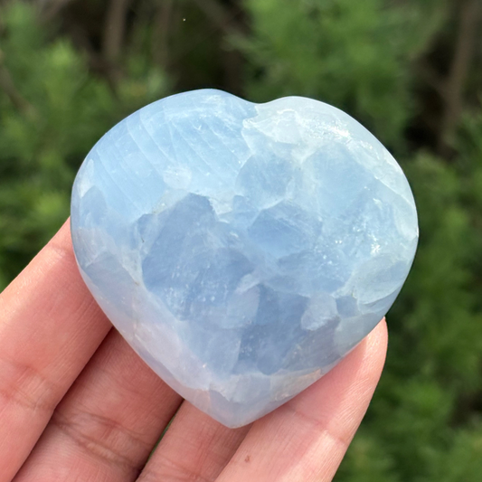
camera range to the blue calcite heart @ column 242, row 241 - 0.158 meters
point column 282, row 163 observed depth - 0.161 meters
sensor-to-point column 319, row 245 distance - 0.159 meters
point column 191, row 202 camera range - 0.159 meters
